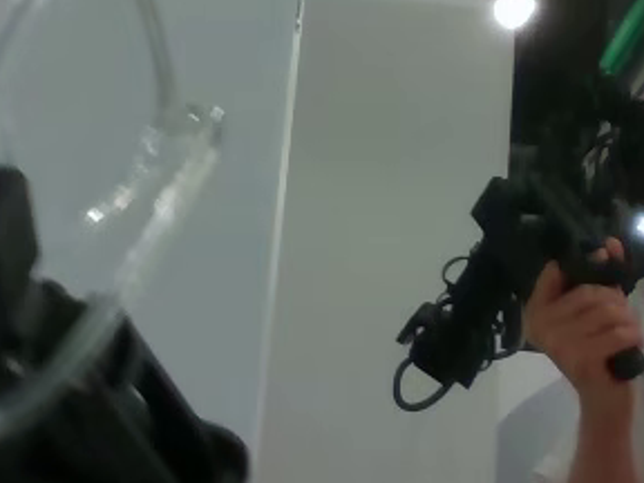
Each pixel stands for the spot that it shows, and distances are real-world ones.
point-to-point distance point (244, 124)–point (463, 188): 1.2 metres.
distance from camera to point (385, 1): 2.2 metres.
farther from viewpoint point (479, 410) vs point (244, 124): Point (479, 410).
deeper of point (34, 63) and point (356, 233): Point (356, 233).
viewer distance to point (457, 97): 2.1 metres.
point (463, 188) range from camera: 2.1 metres.
